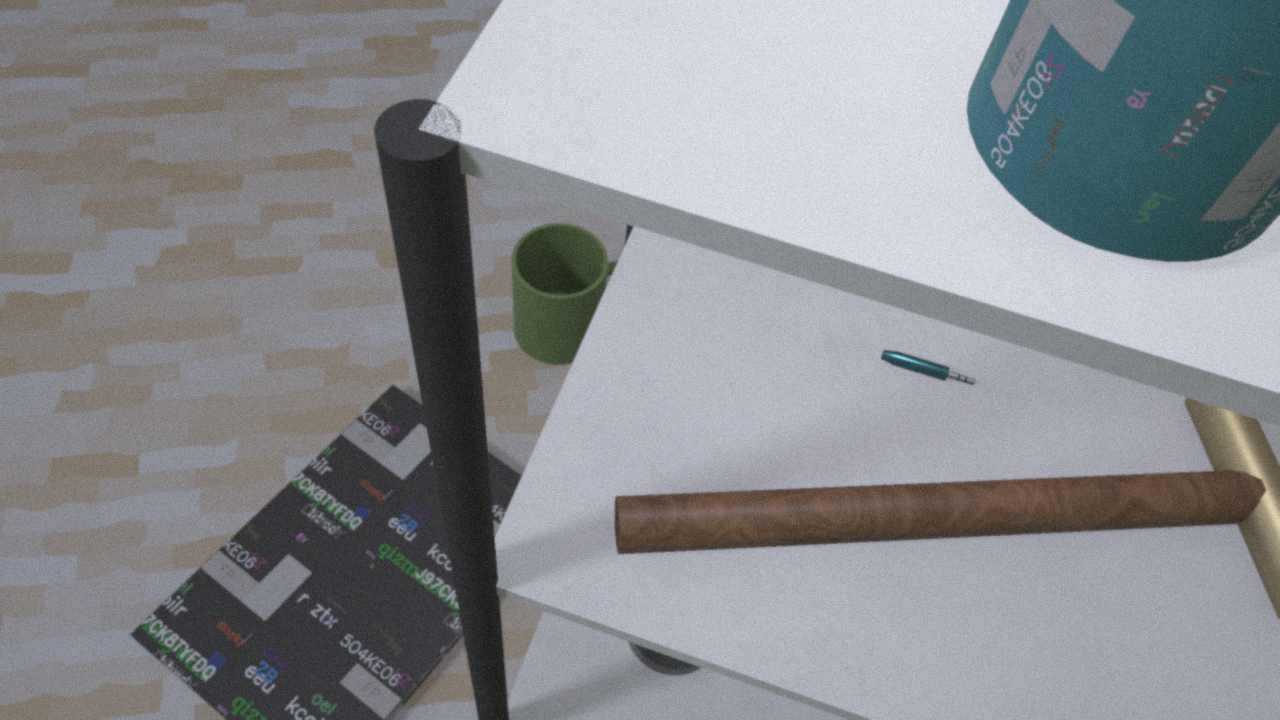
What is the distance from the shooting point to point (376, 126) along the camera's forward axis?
0.727ft

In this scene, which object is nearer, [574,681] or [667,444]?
[667,444]

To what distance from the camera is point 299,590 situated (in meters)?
0.692

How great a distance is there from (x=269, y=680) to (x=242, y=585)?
0.227ft

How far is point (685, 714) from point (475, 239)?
1.426 ft

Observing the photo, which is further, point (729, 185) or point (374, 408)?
point (374, 408)

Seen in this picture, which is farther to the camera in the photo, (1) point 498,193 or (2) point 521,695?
(1) point 498,193

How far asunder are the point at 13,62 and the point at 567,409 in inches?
30.76

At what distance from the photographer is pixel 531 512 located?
0.459 m

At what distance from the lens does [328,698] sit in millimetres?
655

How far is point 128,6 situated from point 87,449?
1.639 feet

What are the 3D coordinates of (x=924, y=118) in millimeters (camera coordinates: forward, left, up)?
(238, -66, 56)

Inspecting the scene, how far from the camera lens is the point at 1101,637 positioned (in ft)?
1.474

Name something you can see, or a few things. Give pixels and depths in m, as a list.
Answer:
- book (327, 584): 0.695 m
- plug (923, 366): 0.513 m

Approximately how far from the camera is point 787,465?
483mm

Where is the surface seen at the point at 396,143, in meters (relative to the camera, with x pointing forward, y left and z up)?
(0.219, 0.052, 0.046)

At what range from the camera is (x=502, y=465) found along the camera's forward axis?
75.6cm

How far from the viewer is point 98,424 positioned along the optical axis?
2.501 ft
